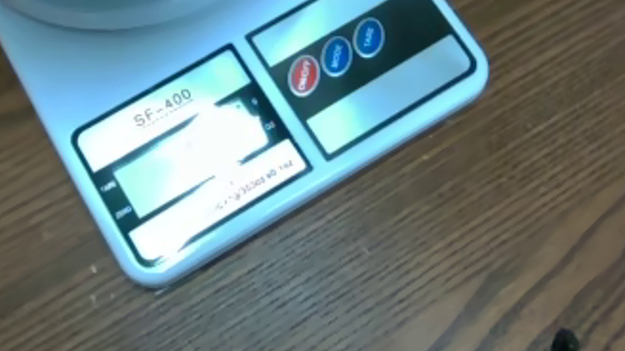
Question: Now find how far the spot at pixel 149,231 is from the scale at pixel 265,119. (Unit: inches)
Answer: 2.2 in

Question: Tell me the distance between the camera and the spot at pixel 404,88. (Unit: inches)
Answer: 9.0 in

Question: The spot at pixel 94,304 and the spot at pixel 18,168: distance (inches)?
Answer: 2.4 in

Question: how far the spot at pixel 404,88 from the spot at pixel 366,247
(Unit: inches)
Answer: 2.3 in

Question: Taking 4 in as the threshold, is the spot at pixel 94,304 beyond it from the camera?
Answer: yes

Question: What is the Euclidean distance between the spot at pixel 63,18 and the spot at pixel 513,317 (inches)?
Answer: 7.5 in

